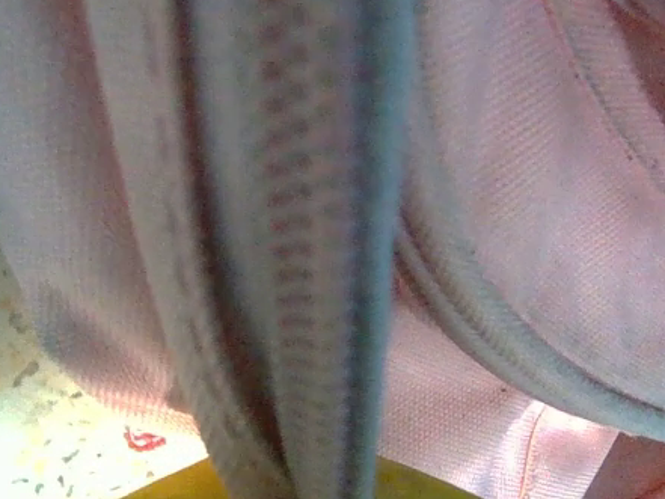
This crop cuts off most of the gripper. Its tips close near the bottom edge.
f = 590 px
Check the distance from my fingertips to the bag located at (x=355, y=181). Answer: 0.055 m
